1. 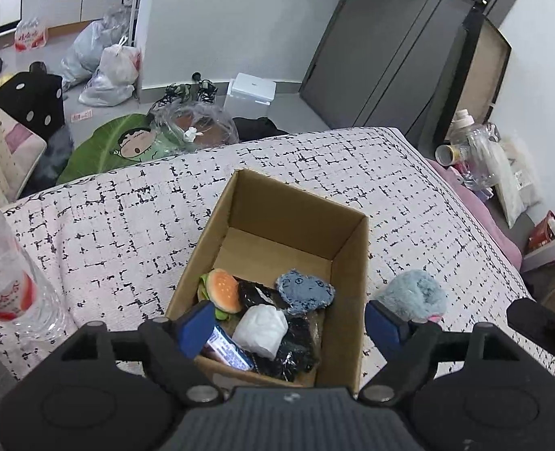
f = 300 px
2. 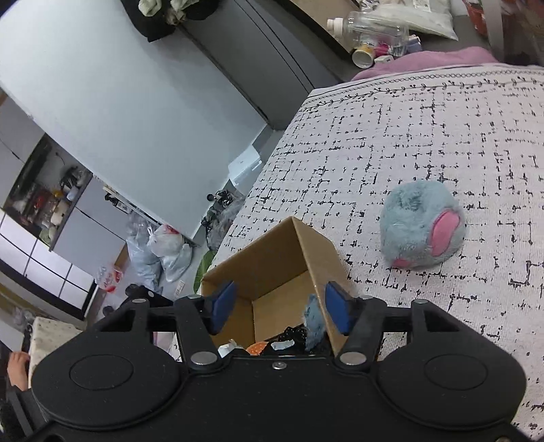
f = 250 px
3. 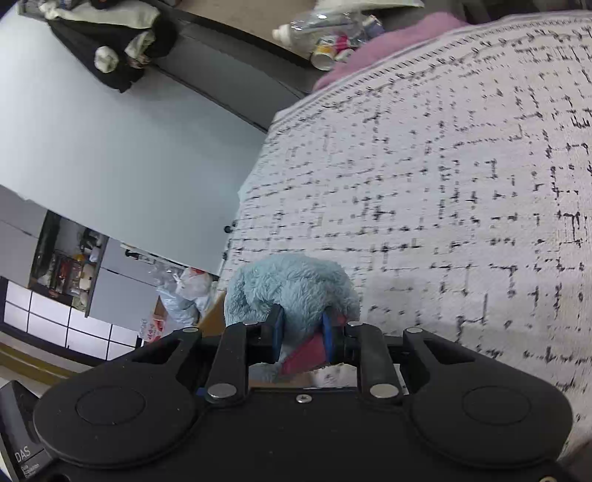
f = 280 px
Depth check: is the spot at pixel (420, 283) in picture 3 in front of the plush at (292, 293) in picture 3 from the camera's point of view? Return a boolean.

False

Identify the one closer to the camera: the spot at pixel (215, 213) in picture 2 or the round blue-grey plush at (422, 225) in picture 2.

Comparing the spot at pixel (215, 213) in picture 2 and the round blue-grey plush at (422, 225) in picture 2, the smaller distance from the camera belongs to the round blue-grey plush at (422, 225) in picture 2.

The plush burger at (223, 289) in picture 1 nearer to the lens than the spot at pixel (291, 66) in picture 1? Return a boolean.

True

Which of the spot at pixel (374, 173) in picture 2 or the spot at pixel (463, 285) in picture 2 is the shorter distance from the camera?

When the spot at pixel (374, 173) in picture 2 and the spot at pixel (463, 285) in picture 2 are compared by distance to the camera, the closer is the spot at pixel (463, 285) in picture 2.

